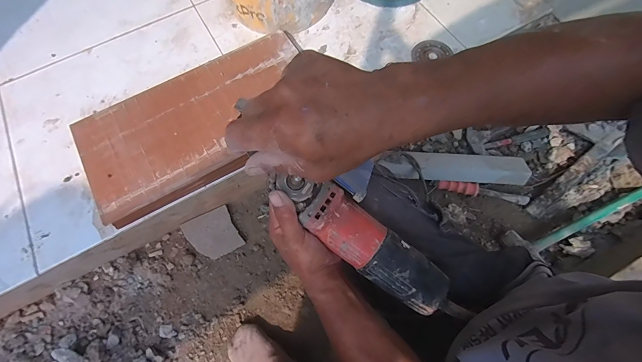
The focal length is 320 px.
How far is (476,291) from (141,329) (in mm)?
652

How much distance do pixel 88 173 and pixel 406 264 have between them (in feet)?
2.016

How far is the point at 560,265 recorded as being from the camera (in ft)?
2.215

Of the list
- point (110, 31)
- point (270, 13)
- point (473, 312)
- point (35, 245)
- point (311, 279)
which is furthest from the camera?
point (110, 31)

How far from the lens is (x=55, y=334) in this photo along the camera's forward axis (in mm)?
651

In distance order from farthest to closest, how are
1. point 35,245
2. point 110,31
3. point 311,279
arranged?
point 110,31
point 35,245
point 311,279

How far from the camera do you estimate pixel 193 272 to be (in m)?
0.711

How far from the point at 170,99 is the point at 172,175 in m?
0.187

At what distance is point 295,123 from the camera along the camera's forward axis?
0.199 metres

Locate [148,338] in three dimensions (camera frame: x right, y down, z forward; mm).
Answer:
(-358, 327, 659)

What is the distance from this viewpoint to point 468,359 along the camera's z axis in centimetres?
30.3

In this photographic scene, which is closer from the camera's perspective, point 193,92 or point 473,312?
point 473,312

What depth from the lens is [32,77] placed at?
2.544 feet

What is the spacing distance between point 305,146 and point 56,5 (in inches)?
42.59

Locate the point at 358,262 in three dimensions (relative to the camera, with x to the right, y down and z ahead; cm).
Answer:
(4.3, 9.4, 36.9)

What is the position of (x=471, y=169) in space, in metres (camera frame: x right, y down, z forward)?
(0.346, -0.027, 0.739)

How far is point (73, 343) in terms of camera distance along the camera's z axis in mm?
644

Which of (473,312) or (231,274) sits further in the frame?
(231,274)

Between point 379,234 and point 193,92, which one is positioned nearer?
point 379,234

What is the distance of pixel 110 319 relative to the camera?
0.670 metres

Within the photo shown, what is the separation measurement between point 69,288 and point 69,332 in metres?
0.089

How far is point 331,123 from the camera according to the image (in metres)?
0.202

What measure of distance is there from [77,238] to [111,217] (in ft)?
0.334
